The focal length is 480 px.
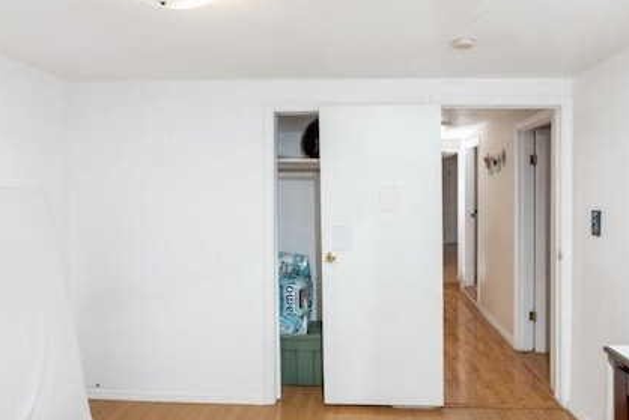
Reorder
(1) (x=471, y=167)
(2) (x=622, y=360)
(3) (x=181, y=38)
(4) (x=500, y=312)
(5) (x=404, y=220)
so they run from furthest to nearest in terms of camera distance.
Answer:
(1) (x=471, y=167) → (4) (x=500, y=312) → (5) (x=404, y=220) → (3) (x=181, y=38) → (2) (x=622, y=360)

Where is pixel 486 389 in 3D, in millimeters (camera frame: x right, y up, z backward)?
(1251, -1297, -3395)

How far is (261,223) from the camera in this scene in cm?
322

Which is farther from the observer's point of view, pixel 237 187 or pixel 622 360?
pixel 237 187

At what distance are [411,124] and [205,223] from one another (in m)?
1.53

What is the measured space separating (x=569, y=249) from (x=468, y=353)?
1.56m

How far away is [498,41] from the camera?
2.33 meters

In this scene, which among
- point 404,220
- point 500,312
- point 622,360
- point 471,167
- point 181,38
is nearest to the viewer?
point 622,360

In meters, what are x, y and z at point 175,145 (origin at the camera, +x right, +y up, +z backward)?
(-0.94, 0.44, -3.27)

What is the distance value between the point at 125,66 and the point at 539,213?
3.48m

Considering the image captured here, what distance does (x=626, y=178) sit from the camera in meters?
2.39

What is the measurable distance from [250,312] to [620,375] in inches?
87.3

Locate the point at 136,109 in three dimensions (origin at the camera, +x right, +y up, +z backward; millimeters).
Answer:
(-1209, 686, -3286)

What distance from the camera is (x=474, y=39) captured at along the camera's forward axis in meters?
2.32

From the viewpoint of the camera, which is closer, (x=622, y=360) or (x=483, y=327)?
(x=622, y=360)

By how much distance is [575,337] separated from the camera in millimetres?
2978

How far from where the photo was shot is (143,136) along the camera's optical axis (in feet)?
10.8

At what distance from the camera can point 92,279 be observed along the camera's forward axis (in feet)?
11.0

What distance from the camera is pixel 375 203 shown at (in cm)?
312

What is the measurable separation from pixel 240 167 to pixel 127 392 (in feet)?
5.71

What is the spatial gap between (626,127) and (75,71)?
3.19 metres

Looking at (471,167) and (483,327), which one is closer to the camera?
(483,327)

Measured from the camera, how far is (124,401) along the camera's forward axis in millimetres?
3329
